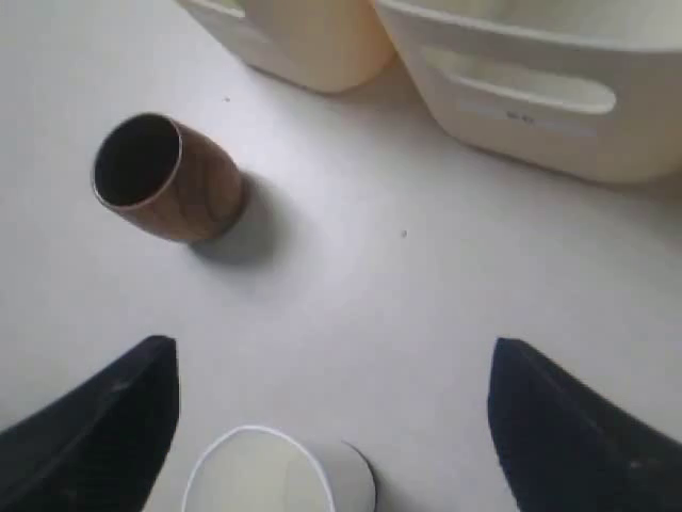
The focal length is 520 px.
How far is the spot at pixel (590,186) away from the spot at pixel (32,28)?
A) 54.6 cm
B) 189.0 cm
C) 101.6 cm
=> A
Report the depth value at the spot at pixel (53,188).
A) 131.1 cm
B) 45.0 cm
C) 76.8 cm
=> B
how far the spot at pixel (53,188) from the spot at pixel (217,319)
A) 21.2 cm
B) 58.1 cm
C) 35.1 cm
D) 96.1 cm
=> A
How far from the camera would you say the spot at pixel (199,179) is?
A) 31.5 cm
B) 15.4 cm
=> A
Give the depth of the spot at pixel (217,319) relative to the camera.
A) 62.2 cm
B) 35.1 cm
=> B
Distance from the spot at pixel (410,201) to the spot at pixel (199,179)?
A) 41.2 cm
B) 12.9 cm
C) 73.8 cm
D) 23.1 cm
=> B
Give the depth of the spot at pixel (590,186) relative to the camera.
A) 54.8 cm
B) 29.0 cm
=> B
